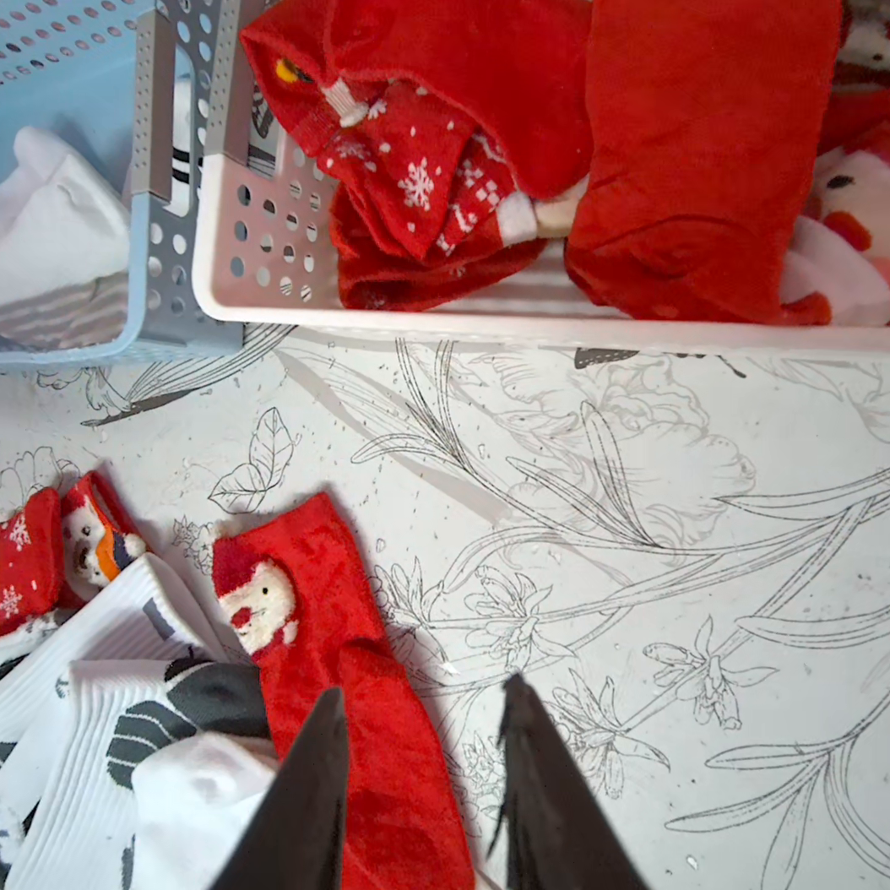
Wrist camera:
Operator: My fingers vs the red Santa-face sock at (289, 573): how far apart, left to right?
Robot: 2.9in to the left.
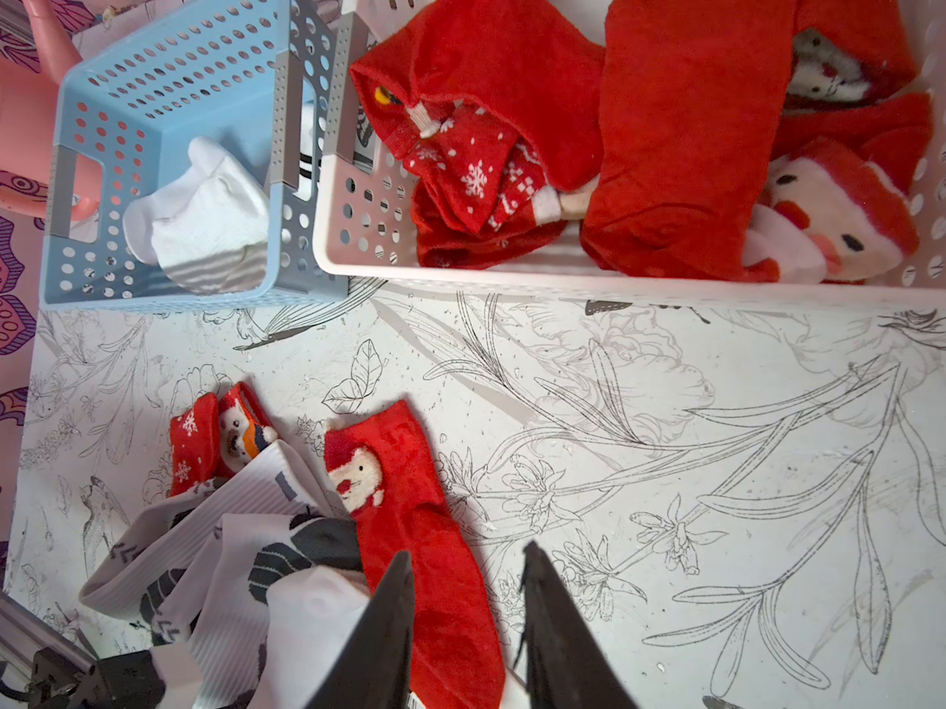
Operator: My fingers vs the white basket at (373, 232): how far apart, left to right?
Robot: 2.5in to the left.
